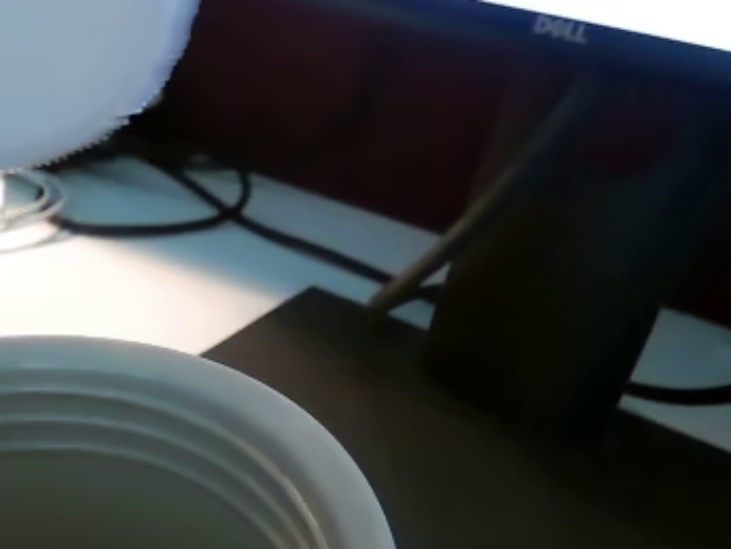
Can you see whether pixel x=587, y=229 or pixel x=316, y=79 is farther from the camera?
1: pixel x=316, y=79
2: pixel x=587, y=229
1
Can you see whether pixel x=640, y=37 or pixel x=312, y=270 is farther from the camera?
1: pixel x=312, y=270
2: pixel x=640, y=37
1
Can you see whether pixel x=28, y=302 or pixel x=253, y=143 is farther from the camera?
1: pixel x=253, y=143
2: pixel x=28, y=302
1
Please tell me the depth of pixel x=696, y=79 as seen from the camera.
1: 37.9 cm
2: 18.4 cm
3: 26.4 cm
2
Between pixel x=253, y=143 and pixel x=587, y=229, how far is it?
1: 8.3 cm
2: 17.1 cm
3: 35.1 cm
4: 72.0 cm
3
